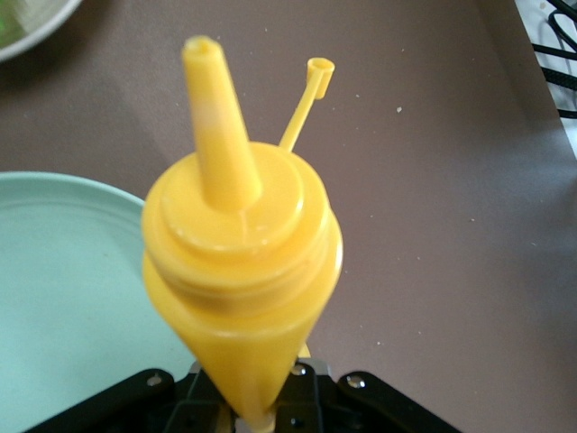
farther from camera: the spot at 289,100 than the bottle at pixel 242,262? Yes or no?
yes
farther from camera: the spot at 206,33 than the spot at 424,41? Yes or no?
no
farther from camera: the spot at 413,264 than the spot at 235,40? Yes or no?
yes
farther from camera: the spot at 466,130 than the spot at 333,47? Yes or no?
yes
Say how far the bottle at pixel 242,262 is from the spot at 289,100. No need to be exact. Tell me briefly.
It comes to 204mm.
